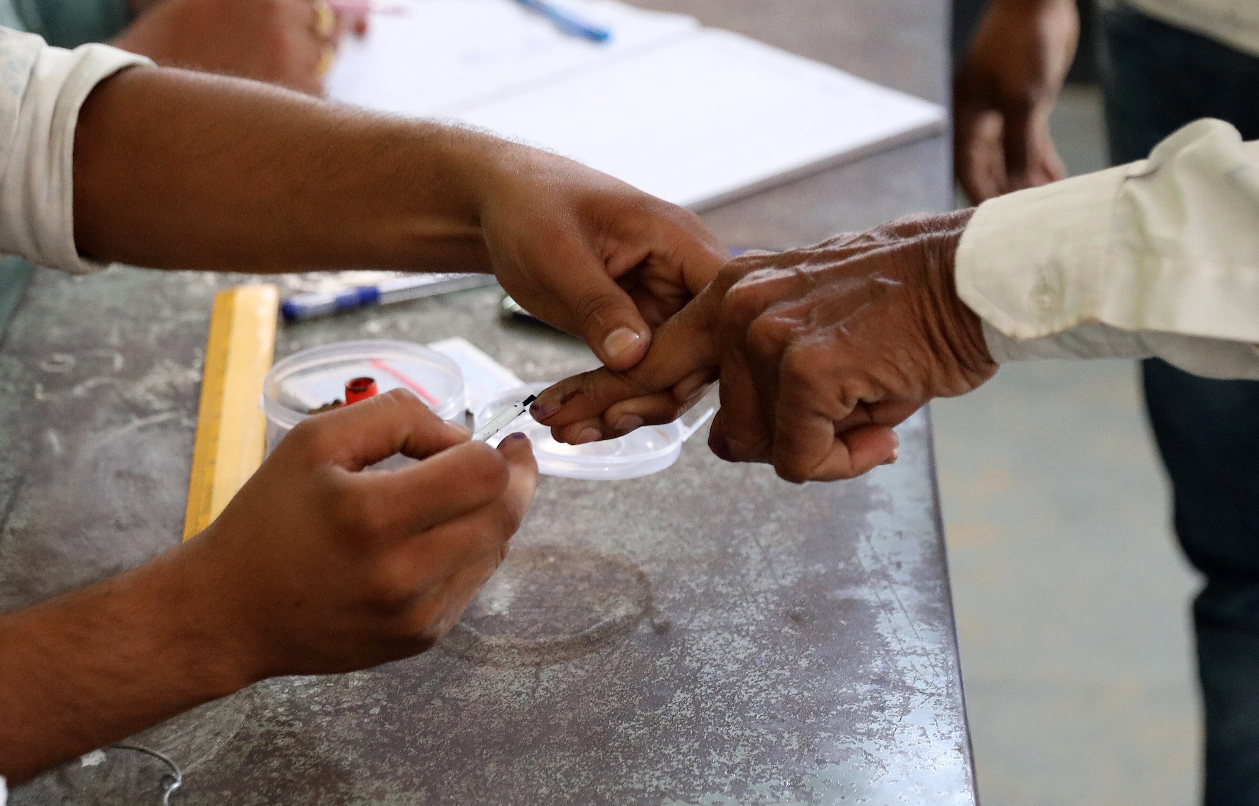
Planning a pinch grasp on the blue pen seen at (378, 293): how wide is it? roughly 9 mm
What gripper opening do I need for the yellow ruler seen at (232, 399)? roughly 25 mm
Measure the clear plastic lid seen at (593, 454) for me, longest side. roughly 83 mm
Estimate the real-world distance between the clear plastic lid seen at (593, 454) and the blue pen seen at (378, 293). roughly 153 mm
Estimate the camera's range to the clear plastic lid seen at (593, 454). roughly 676 mm
